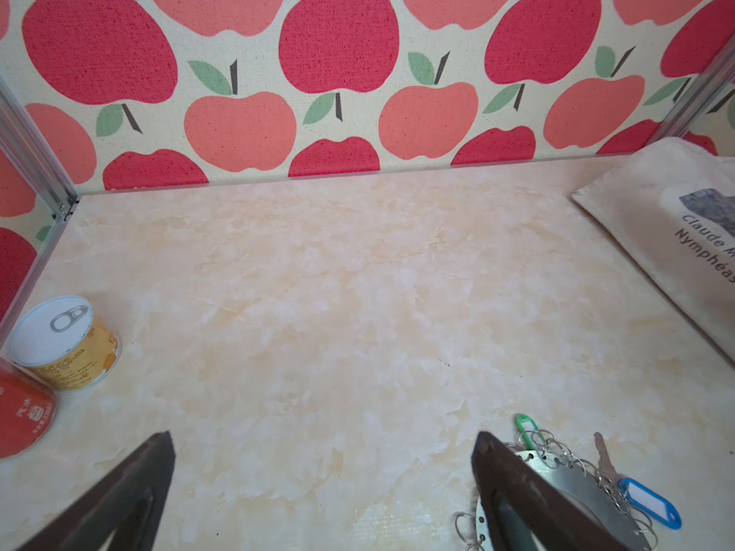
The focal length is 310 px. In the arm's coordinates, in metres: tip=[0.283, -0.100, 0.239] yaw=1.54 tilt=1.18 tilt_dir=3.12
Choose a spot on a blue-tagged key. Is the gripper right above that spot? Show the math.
Blue-tagged key: at (651, 503)
Going straight down, the gripper lands at: (320, 517)
Gap right in the picture ≈ 0.299 m
Gap up in the picture ≈ 0.007 m
Picture right, in the arm's axes = (cos(yaw), sin(yaw)) = (cos(1.54), sin(1.54)) = (0.031, 1.000)
Picture up, in the arm's axes = (-sin(yaw), cos(yaw)) = (-1.000, 0.031)
Move = gap right × picture right + gap up × picture up = 0.299 × (0.031, 1.000) + 0.007 × (-1.000, 0.031) = (0.002, 0.299) m
Target = tip + move = (0.283, -0.100) + (0.002, 0.299) = (0.285, 0.199) m
Distance to move = √(0.002² + 0.299²) = 0.299 m
Lined up (within 0.02 m)? 0.299 ≥ 0.02, so no
